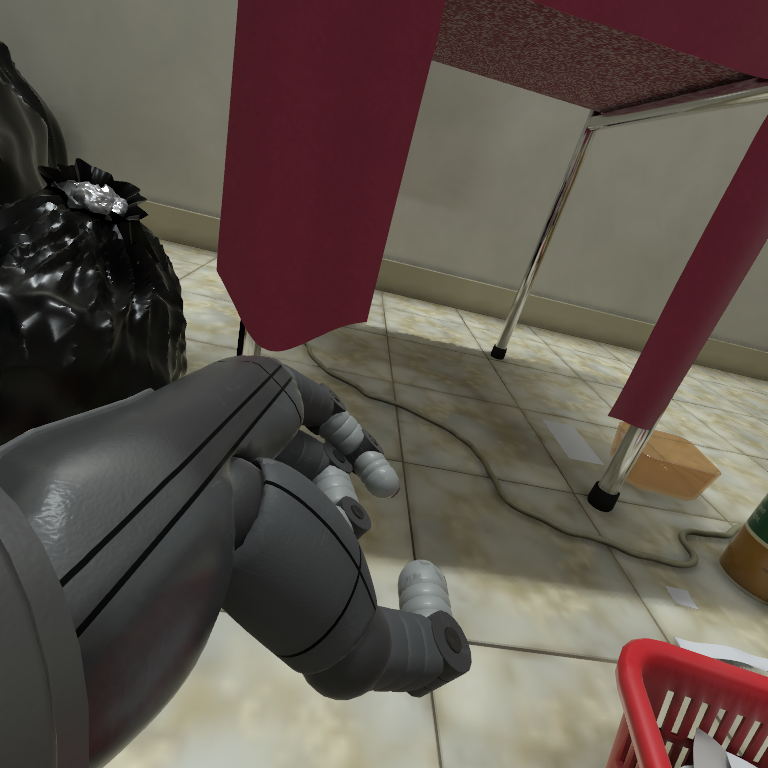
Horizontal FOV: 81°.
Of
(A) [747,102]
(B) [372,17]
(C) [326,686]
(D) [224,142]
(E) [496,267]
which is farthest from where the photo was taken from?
(E) [496,267]

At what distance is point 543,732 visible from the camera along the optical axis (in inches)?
10.39

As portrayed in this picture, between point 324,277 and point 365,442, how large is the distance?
0.754ft

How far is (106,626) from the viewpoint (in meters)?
0.047

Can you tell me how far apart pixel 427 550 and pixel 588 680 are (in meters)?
0.138

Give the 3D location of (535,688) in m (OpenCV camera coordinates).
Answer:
(0.097, 0.194, 0.287)

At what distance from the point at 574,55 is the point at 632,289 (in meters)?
0.852

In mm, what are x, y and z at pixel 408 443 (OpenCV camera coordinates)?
(28, 68, 517)

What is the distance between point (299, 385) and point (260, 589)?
6.4 centimetres

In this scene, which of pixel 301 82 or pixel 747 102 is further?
pixel 747 102

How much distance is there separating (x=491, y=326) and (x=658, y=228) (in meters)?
0.484

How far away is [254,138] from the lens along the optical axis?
0.310 m

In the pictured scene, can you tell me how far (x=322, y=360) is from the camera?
0.669 meters

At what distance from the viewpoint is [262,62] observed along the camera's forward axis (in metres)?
0.291

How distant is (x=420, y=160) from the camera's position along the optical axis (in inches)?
40.62

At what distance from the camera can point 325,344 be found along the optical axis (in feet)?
2.393

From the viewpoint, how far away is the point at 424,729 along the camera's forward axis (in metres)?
0.250

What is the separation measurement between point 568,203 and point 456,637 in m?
1.174

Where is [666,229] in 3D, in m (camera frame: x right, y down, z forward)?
(0.701, -0.383, 1.117)

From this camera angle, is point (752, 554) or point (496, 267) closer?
point (752, 554)

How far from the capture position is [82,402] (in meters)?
0.333

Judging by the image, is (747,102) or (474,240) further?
(474,240)

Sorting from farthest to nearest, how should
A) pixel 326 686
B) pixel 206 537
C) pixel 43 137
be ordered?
pixel 43 137
pixel 326 686
pixel 206 537
